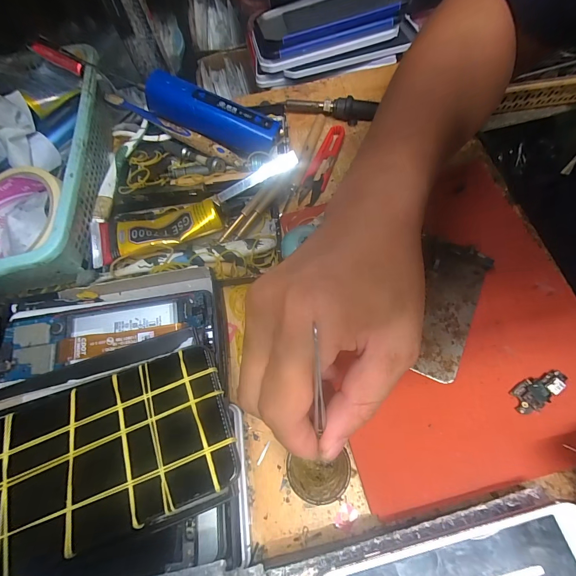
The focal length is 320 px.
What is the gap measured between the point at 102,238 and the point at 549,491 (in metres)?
0.388

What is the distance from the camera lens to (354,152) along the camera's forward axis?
0.339 m

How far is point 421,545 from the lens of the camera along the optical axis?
0.178m

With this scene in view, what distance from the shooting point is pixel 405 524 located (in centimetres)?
20.7

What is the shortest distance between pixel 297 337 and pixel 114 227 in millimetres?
242

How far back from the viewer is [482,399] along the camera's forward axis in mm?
227

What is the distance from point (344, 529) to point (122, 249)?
0.274 m

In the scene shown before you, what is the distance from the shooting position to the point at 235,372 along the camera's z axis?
25.7 centimetres

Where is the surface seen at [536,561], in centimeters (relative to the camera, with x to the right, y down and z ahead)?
(13.5, 14.9, 17.2)

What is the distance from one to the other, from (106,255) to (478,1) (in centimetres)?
34.4

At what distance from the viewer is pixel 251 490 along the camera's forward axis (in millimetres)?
223

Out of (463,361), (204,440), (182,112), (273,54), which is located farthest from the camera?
(273,54)

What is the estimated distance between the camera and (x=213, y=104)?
305mm

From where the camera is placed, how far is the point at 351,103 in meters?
0.338

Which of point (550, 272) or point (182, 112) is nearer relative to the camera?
point (550, 272)

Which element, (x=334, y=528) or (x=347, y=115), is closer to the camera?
(x=334, y=528)

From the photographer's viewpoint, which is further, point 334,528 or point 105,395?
point 334,528

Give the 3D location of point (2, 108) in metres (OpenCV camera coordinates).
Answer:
(-0.259, -0.163, 0.286)

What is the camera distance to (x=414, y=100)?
0.691 feet

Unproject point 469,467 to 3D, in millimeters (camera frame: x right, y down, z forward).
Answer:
(121, 120, 211)

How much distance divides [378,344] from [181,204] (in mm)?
253

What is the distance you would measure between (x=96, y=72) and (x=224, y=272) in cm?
23.9

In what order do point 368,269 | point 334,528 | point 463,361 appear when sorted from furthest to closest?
1. point 463,361
2. point 334,528
3. point 368,269
